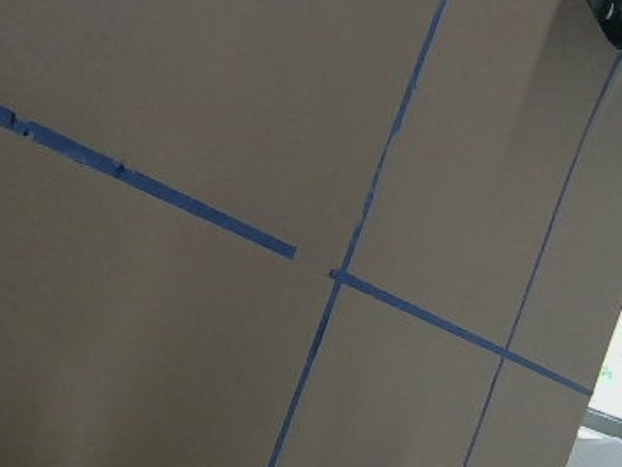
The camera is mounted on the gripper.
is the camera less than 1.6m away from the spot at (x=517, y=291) Yes
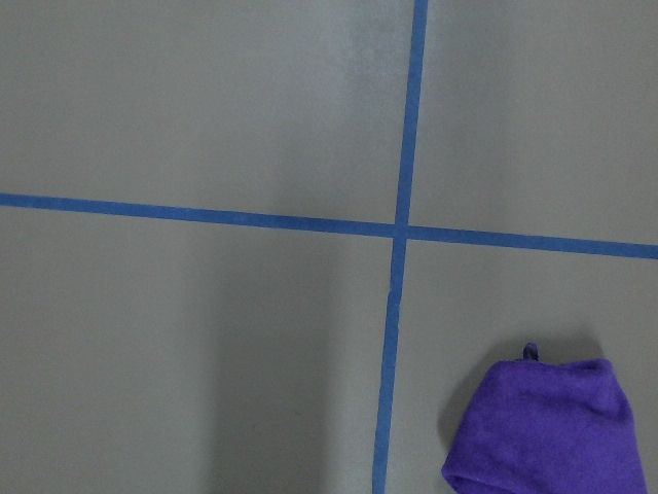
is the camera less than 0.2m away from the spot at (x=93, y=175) No
